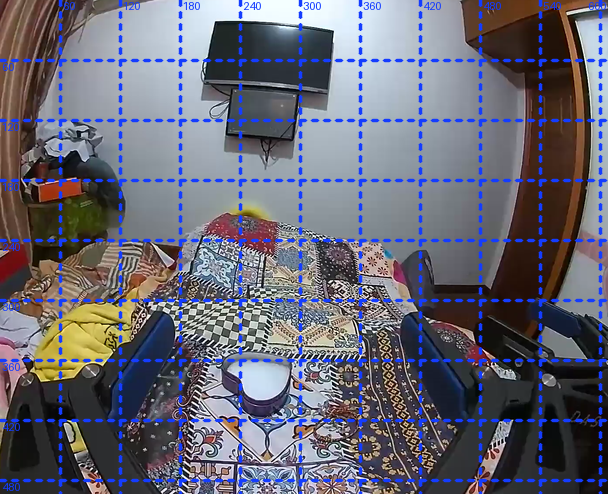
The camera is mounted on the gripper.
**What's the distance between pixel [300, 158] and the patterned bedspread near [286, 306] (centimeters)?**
About 122.0 centimetres.

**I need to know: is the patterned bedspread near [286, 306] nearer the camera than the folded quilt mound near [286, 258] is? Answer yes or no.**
Yes.

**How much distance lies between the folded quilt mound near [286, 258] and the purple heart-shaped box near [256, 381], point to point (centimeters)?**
About 57.0 centimetres.

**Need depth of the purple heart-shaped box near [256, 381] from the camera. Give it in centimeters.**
About 33.5 centimetres.

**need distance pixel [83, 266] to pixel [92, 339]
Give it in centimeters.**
About 67.7 centimetres.

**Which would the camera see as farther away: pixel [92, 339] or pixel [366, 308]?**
Pixel [366, 308].

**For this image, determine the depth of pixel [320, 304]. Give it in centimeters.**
About 62.4 centimetres.

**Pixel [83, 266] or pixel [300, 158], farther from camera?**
Pixel [300, 158].

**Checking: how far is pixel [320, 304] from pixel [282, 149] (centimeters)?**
About 116.8 centimetres.

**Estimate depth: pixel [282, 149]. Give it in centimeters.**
About 153.1 centimetres.

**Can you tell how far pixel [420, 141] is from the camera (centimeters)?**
About 158.9 centimetres.

